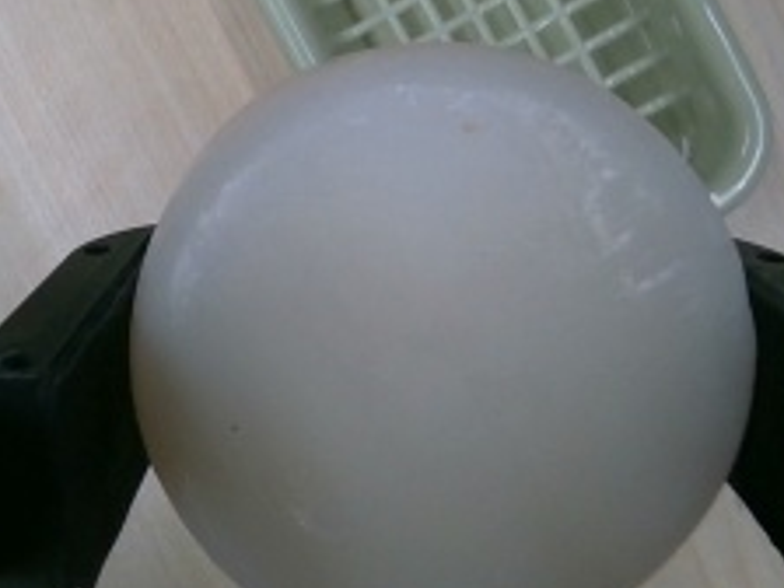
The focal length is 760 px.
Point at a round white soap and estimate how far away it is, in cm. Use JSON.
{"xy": [442, 334], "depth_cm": 7.0}
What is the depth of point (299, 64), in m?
0.165
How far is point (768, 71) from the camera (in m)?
0.193
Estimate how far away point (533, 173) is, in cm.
7.1
